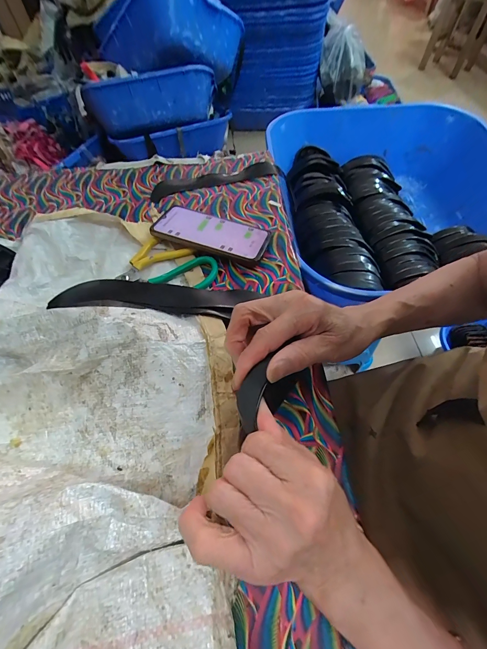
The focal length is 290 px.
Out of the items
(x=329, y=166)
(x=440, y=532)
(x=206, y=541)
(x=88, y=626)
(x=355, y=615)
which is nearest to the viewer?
(x=206, y=541)

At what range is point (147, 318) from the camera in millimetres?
346

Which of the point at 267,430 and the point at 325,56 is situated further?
the point at 325,56

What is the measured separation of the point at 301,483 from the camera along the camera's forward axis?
172mm

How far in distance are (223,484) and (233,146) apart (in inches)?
80.71

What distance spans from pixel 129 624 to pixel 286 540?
5.80 inches

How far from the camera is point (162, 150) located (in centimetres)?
151.0

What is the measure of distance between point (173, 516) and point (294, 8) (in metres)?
2.684

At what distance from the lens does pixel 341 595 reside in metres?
0.186

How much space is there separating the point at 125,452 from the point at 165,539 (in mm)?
89

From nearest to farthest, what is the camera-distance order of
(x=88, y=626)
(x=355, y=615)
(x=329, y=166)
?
(x=355, y=615) → (x=88, y=626) → (x=329, y=166)

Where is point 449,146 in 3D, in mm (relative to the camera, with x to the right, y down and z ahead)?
(550, -477, 787)

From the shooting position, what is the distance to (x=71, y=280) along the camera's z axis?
1.314 ft

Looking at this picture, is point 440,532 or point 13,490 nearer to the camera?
point 13,490

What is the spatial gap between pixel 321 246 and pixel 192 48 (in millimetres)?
1555

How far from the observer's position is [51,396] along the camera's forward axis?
0.950 ft

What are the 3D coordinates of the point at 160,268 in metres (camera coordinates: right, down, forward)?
(-0.116, -0.078, 0.410)

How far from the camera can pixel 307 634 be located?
0.213 meters

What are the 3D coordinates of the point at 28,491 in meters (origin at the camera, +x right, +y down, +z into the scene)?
(-0.163, 0.126, 0.223)

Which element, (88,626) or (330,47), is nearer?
(88,626)

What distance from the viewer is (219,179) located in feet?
1.729

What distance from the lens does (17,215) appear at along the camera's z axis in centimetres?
49.6

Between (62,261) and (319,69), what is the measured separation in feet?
8.049
